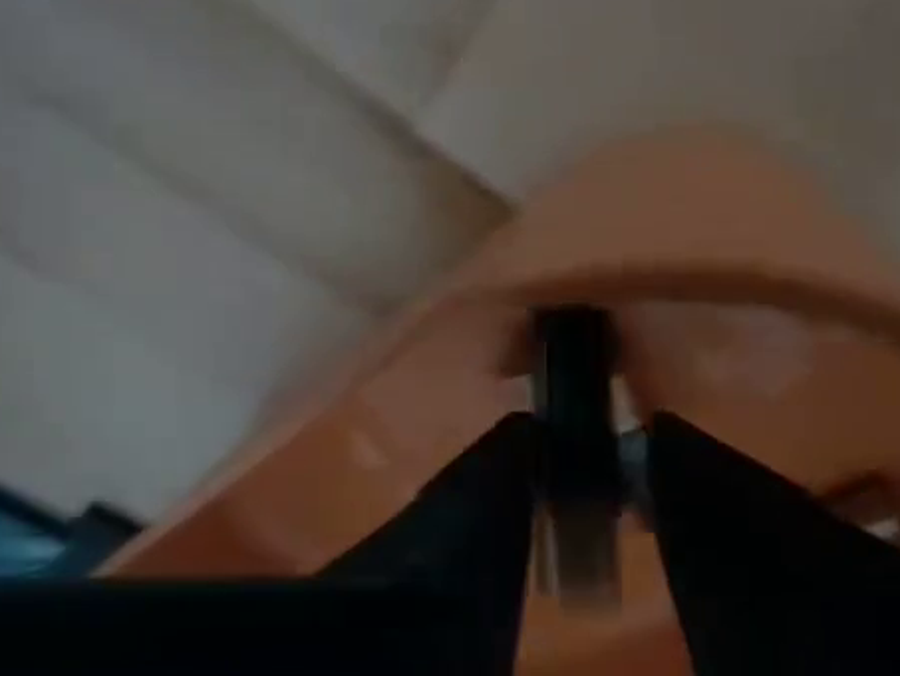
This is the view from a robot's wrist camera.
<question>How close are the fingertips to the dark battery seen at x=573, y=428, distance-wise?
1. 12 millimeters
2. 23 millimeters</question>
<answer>1.</answer>
